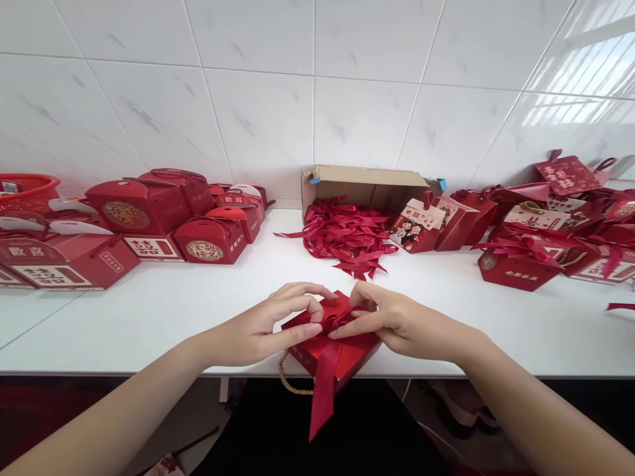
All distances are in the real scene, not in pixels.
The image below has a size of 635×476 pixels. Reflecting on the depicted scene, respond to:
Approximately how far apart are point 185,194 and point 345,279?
0.391 meters

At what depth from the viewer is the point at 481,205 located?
506 mm

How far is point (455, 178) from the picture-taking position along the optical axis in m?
0.638

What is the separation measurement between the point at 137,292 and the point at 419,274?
1.822 feet

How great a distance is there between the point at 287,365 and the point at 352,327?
14.6 cm

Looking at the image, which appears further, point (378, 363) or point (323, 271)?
point (323, 271)

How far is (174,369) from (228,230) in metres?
0.295

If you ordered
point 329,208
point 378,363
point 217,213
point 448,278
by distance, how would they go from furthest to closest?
1. point 329,208
2. point 217,213
3. point 448,278
4. point 378,363

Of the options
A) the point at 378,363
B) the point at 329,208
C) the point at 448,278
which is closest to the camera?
the point at 378,363

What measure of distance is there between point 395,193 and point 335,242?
353 mm

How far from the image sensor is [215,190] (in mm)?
630

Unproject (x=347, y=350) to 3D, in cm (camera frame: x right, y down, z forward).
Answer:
(3.1, 14.9, 20.7)

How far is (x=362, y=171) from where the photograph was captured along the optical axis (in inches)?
22.50

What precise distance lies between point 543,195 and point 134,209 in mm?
925

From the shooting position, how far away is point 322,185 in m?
0.664

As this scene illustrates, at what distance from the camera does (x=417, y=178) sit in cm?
54.5

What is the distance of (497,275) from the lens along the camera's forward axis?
1.328 ft

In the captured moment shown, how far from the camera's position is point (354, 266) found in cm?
45.4

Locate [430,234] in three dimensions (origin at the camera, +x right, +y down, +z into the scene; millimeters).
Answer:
(269, -11, 475)

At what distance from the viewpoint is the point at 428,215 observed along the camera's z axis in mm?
474

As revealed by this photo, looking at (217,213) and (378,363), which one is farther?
(217,213)

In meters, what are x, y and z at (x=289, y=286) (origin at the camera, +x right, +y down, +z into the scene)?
(-0.031, 0.073, 0.240)
